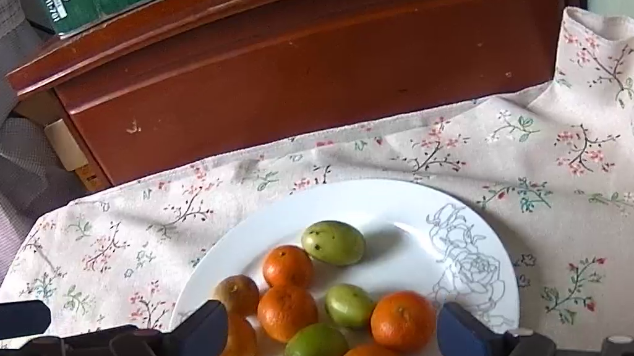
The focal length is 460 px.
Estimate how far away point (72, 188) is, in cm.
58.5
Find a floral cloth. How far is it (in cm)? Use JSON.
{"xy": [631, 222], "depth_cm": 23.7}
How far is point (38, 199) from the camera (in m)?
0.546
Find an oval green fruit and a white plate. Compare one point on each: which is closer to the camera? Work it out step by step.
Oval green fruit: pixel (349, 305), depth ~ 23.5 cm
White plate: pixel (431, 244), depth ~ 27.2 cm
Comparison: 23.5 < 27.2
Closer: oval green fruit
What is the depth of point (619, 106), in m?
0.284
